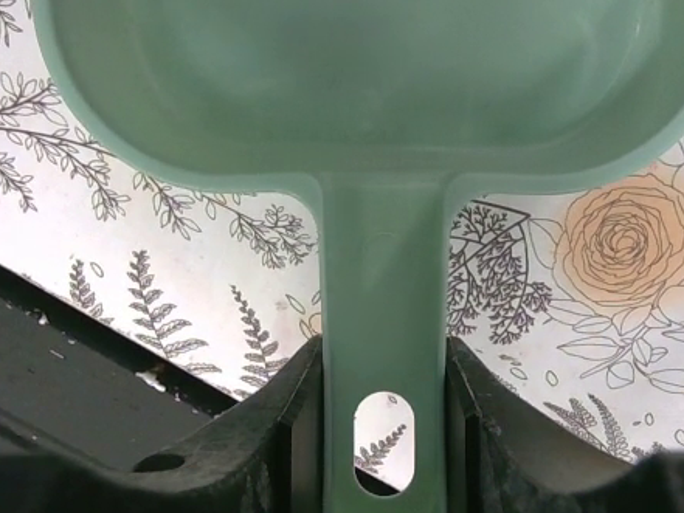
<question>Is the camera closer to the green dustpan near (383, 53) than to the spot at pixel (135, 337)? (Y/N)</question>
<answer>Y.</answer>
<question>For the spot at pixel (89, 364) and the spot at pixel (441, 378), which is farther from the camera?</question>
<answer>spot at pixel (89, 364)</answer>
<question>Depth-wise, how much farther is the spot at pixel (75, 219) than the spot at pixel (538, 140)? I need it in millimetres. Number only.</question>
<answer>36</answer>
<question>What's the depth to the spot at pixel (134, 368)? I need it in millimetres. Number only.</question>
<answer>194</answer>
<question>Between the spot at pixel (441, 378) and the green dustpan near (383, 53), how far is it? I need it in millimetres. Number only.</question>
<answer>77</answer>
